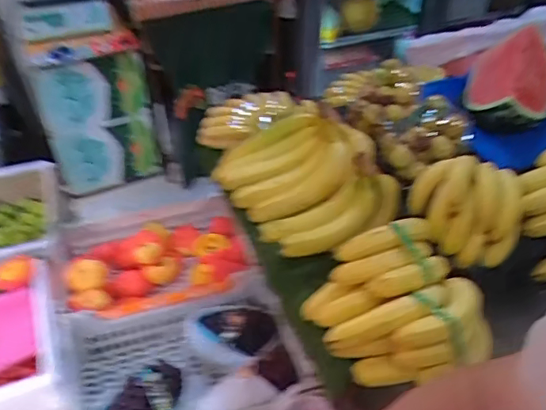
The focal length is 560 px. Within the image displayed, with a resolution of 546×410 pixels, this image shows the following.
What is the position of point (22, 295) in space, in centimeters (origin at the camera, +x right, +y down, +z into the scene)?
(-61.4, 22.2, 137.5)

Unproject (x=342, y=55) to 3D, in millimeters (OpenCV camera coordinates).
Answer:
(279, -601, 2257)

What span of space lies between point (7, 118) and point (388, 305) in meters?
2.348

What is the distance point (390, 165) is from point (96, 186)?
5.572 feet

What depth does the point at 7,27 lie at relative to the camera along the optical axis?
7.511ft

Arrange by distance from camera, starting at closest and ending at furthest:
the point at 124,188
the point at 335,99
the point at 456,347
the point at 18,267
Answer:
the point at 456,347 → the point at 335,99 → the point at 18,267 → the point at 124,188

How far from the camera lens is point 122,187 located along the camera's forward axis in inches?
90.74

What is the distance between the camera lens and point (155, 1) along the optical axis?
5.880 ft

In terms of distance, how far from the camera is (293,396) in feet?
3.846

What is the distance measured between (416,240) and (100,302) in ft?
2.898

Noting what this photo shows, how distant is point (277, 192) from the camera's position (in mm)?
1038

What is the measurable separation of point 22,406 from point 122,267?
1.477 ft

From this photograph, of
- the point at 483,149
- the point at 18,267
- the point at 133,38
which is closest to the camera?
the point at 483,149

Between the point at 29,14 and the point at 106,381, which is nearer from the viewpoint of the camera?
the point at 106,381

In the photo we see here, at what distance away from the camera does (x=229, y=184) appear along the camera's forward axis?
3.505 feet

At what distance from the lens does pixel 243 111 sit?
3.952 ft

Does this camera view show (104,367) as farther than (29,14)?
No

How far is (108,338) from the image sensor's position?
1.363 metres

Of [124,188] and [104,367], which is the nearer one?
[104,367]

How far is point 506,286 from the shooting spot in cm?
92.8

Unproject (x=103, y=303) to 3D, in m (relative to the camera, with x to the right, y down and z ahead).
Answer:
(-0.434, 0.252, 1.432)

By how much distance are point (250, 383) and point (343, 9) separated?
4.719ft

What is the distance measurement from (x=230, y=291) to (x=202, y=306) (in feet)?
0.264
